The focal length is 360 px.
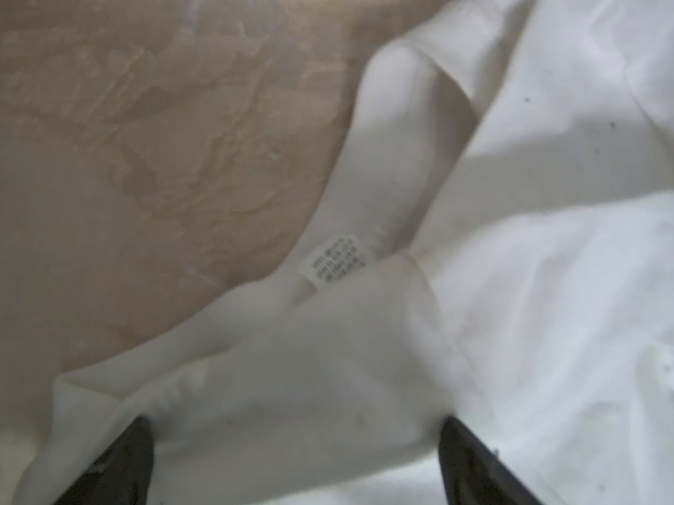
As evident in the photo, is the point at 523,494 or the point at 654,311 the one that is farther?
the point at 654,311

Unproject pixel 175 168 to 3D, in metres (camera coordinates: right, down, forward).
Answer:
(-0.052, -0.025, 0.109)

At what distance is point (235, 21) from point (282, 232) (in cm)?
6.7

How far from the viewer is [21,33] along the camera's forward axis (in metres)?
0.096

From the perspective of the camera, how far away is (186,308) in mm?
112

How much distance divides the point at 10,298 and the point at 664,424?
7.42 inches

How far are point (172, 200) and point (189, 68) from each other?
4.0 centimetres

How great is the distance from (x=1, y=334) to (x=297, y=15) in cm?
13.2

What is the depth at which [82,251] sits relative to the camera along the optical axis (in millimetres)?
104

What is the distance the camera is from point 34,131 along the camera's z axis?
0.323 feet

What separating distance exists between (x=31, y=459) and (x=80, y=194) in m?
0.076

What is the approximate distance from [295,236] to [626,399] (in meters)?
0.102

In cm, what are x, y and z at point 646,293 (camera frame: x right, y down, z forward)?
(7.7, 0.9, 10.1)

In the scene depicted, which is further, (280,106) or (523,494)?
(280,106)

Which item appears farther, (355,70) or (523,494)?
(355,70)

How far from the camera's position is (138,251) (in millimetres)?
108

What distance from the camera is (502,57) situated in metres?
0.107

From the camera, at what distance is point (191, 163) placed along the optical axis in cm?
11.1

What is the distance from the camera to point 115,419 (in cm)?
9.5

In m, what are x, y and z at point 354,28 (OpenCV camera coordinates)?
(0.005, -0.072, 0.122)

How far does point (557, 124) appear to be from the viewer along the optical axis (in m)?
0.105
